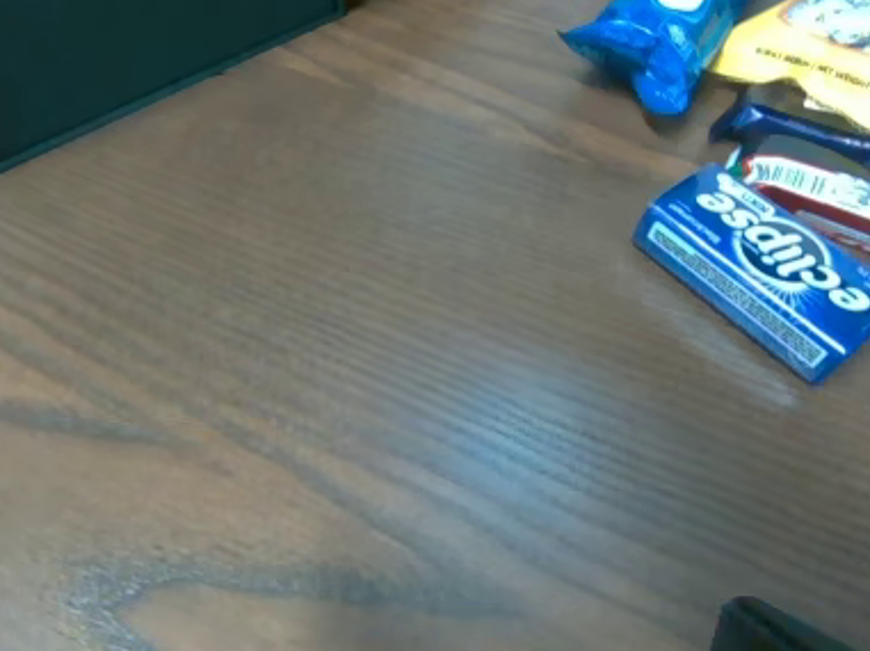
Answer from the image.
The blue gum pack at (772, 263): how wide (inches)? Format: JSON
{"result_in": 1.5}

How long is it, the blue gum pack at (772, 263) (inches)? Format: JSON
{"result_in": 3.0}

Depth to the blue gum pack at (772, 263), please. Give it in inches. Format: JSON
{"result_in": 9.1}

